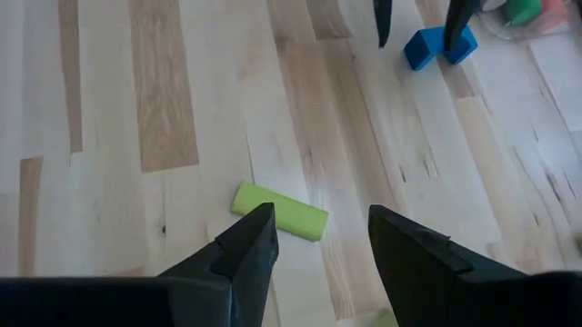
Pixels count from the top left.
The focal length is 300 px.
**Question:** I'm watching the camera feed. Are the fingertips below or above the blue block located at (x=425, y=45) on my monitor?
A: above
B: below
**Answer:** B

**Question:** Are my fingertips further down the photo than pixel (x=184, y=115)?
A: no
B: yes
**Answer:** B

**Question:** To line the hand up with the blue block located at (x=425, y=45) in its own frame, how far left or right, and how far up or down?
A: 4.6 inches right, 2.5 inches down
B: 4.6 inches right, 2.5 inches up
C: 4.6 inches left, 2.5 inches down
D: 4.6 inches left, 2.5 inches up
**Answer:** B

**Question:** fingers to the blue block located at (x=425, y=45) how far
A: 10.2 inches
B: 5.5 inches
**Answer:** A

